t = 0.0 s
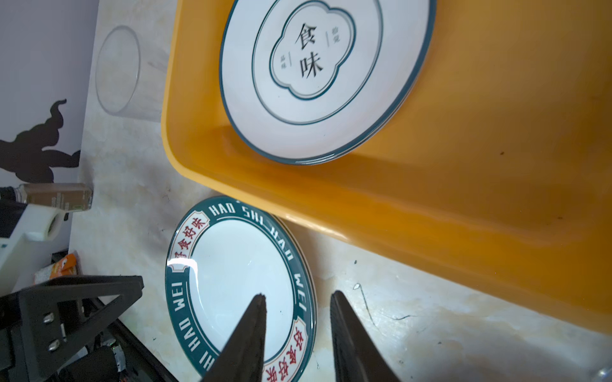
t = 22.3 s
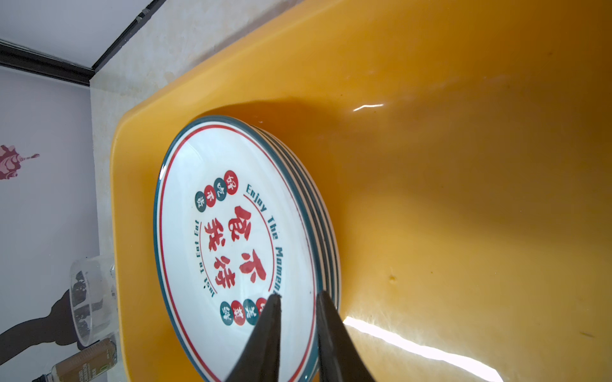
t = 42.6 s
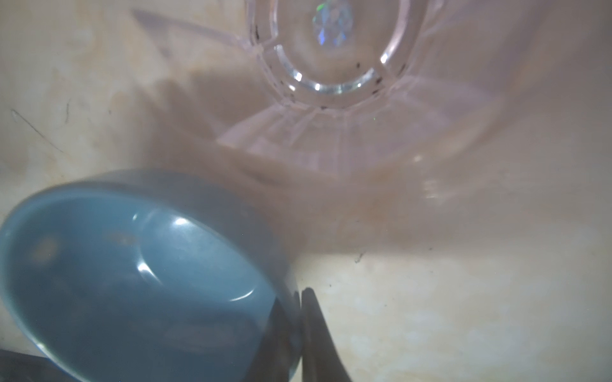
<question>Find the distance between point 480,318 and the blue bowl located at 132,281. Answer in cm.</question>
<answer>18.0 cm</answer>
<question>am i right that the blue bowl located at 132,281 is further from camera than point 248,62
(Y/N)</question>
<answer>Y</answer>
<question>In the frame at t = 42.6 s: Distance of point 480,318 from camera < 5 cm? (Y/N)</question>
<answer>N</answer>
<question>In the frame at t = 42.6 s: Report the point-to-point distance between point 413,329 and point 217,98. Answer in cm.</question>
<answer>15.0 cm</answer>
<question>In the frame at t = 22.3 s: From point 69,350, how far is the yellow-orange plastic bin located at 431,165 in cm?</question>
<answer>77.7 cm</answer>
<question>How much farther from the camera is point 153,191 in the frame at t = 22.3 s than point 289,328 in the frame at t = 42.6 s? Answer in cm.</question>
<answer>15.6 cm</answer>
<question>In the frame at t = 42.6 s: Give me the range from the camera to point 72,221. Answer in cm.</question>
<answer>8.8 cm</answer>
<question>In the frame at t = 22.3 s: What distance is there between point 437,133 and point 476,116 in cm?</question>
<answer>1.7 cm</answer>
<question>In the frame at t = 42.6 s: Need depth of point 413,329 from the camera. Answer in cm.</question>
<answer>11.7 cm</answer>
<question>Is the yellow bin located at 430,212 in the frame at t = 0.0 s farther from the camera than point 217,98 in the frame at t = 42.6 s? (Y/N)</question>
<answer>Y</answer>
